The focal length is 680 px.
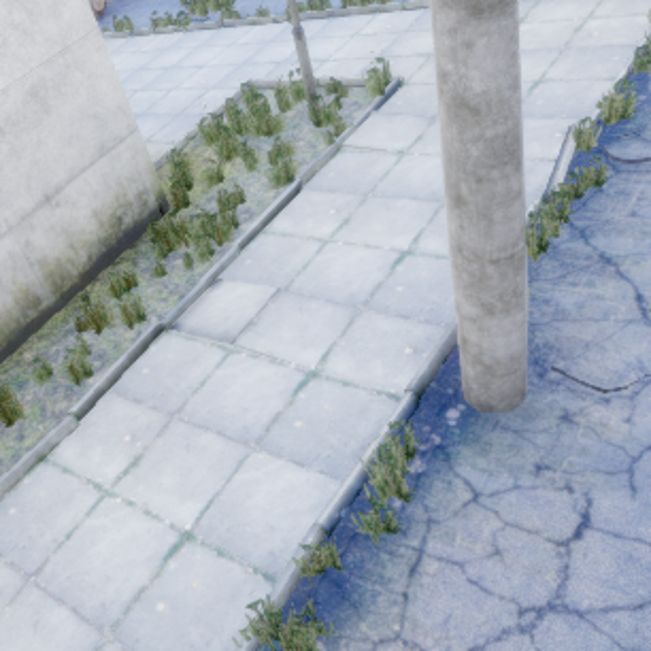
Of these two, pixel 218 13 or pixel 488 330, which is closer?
pixel 488 330

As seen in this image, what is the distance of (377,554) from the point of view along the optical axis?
5.06 meters

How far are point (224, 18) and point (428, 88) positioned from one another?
7.24m

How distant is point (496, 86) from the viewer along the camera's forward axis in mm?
4170

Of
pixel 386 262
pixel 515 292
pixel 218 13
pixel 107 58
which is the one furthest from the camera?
pixel 218 13

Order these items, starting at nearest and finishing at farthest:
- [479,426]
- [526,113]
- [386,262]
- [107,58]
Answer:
[479,426], [386,262], [107,58], [526,113]

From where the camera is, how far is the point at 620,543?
16.0 feet

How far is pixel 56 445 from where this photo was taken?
6.51 meters

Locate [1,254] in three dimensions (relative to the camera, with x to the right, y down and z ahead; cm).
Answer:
(-383, -84, 753)

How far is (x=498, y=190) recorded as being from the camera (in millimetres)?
4586

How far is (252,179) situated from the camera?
9947mm

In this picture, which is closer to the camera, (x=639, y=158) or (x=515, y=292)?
(x=515, y=292)

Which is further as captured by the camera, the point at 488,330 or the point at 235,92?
the point at 235,92

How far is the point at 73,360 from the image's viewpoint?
7.15 metres

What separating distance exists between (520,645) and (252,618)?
177 cm

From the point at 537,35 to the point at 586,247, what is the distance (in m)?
5.54

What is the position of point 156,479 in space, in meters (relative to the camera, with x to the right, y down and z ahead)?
(-1.56, 1.41, 5.96)

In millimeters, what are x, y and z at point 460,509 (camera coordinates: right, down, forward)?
(955, 1382, 5244)

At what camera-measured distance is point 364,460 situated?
18.2 feet

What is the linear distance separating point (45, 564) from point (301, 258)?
14.6 feet

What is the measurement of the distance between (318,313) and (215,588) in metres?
3.17

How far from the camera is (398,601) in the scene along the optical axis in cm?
476

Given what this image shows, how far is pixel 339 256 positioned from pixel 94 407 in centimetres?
326
